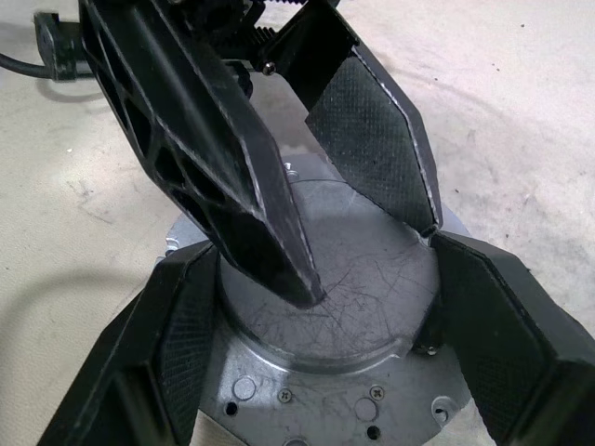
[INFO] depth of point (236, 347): 90 mm
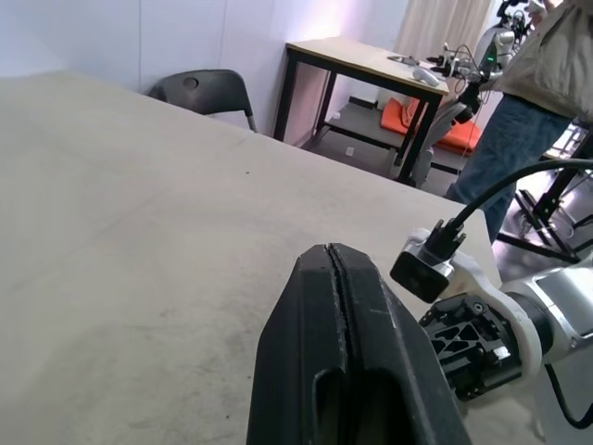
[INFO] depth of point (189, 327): 267 mm
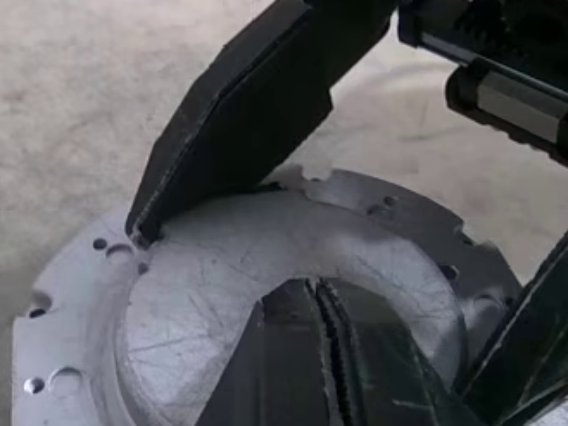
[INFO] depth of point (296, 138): 143 mm
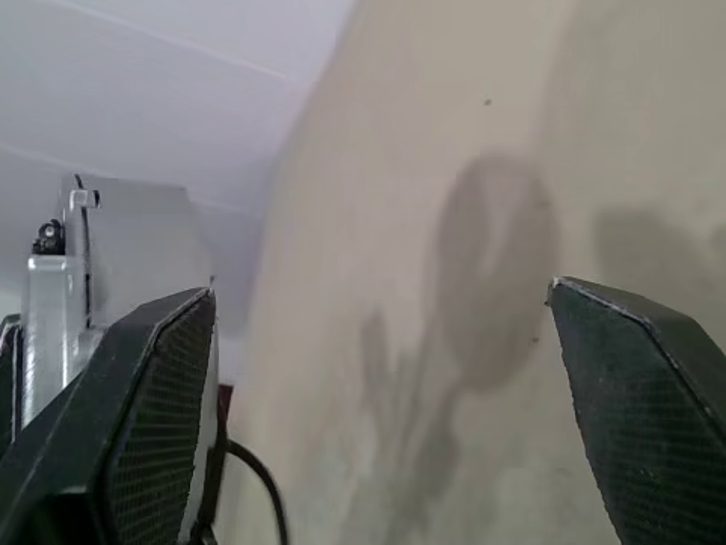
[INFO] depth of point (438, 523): 249 mm
